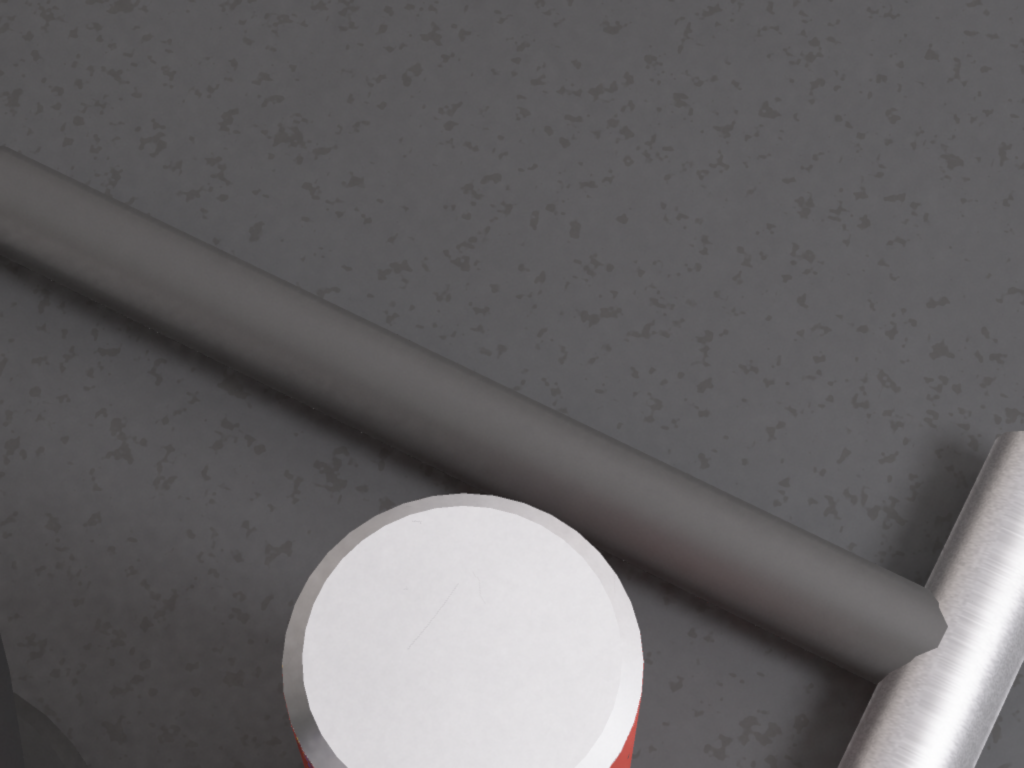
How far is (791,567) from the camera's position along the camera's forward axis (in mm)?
549

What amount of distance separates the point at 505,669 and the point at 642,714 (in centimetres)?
12.9

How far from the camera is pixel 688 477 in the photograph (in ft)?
1.85

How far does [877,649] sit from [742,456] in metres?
0.07

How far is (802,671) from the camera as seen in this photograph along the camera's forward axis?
0.56 metres

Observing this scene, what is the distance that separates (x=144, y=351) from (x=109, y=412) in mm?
18

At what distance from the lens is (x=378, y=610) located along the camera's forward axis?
1.456 ft

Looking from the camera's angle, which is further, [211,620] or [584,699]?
[211,620]

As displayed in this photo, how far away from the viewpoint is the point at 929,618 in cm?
54.4

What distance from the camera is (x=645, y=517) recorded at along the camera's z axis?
55.5 cm

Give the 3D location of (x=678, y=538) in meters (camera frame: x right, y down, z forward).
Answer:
(0.038, 0.035, 0.553)

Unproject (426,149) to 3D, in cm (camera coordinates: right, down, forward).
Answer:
(-2.2, -6.0, 62.1)

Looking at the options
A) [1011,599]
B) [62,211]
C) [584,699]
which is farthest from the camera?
[62,211]

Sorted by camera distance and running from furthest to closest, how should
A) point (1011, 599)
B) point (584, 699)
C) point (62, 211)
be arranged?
point (62, 211) → point (1011, 599) → point (584, 699)

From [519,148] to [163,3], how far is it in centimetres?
10.3

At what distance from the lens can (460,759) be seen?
43.3 cm

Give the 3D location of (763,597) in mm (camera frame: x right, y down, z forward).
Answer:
(57, 48, 550)

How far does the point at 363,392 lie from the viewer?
569 mm

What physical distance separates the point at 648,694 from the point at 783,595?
0.04 m

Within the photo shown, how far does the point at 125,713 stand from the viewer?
0.56 metres

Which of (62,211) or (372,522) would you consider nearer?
(372,522)

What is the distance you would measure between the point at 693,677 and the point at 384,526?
13.9cm
